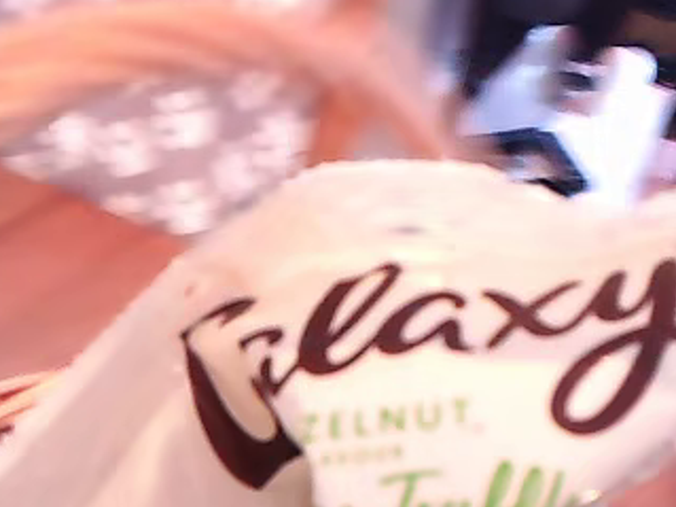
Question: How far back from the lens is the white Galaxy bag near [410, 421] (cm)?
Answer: 10.0 cm or so.

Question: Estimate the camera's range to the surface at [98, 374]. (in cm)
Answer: The depth is 11.3 cm.

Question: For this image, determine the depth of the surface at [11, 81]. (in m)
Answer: Its depth is about 0.145 m.

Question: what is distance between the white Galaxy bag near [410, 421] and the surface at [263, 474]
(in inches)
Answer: Around 0.8 in, point to point.

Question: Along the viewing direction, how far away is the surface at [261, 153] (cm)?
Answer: Its depth is about 53.0 cm.

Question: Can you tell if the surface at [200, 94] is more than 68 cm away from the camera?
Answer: No.

